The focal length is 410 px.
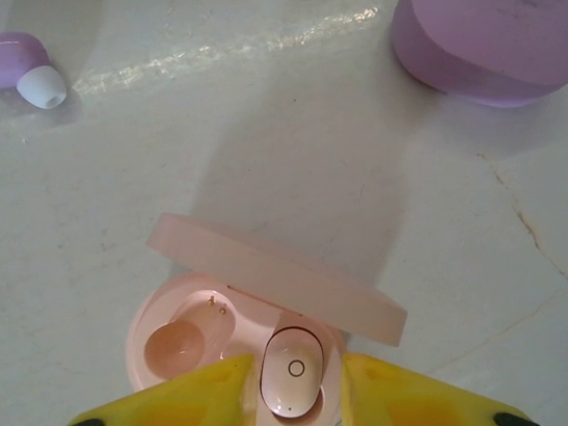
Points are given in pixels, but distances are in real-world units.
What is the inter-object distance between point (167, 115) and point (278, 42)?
0.044 metres

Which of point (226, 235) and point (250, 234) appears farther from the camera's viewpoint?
point (250, 234)

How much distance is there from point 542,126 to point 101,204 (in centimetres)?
14.8

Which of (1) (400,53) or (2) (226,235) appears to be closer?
(2) (226,235)

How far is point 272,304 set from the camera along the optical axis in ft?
0.346

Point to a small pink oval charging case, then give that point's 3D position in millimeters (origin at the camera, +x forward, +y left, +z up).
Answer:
(270, 275), at (73, 2, -11)

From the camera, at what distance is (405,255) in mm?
129

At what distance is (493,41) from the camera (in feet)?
0.373

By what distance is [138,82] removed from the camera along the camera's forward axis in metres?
0.130

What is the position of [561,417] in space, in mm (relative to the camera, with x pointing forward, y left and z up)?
(126, -88, -65)

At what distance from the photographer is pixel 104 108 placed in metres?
0.128

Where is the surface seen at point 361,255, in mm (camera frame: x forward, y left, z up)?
(128, -25, -13)

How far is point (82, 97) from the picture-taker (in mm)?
128

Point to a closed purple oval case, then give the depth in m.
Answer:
(498,31), 0.114 m

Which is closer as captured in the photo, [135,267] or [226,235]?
[226,235]

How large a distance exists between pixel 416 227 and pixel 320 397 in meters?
0.061

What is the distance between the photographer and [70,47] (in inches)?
5.12

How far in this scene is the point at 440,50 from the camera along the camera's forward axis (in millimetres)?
115
